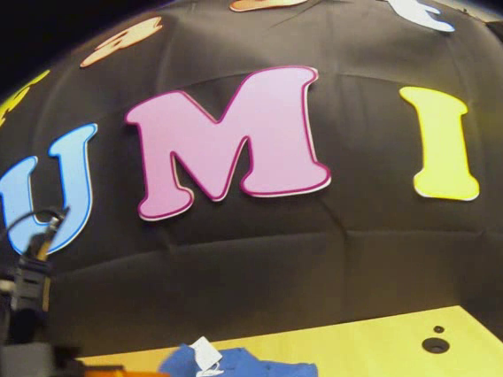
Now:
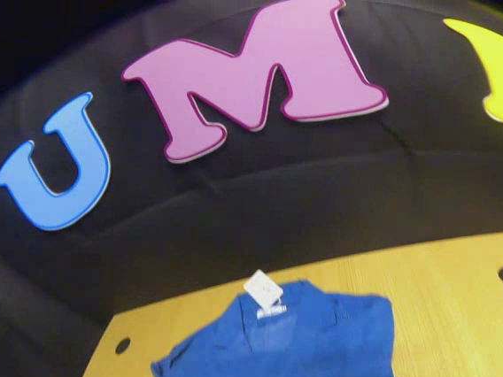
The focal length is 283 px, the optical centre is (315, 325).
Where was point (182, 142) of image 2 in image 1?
[155, 202]
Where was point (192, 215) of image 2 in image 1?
[150, 274]
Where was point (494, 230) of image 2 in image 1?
[421, 307]
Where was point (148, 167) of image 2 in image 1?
[121, 219]
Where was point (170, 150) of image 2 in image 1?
[143, 207]
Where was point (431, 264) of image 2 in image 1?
[360, 336]
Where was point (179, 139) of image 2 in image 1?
[153, 197]
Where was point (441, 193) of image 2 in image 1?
[371, 271]
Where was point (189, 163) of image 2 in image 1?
[156, 223]
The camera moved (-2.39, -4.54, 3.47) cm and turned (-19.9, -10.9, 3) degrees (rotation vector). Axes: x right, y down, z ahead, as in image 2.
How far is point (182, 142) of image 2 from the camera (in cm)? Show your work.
Match in image 1: (155, 202)
Lens distortion: too large to triangulate
Estimated depth ≈ 32.2 cm
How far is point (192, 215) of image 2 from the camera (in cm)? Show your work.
Match in image 1: (150, 274)
Lens distortion: too large to triangulate
Estimated depth ≈ 45.8 cm
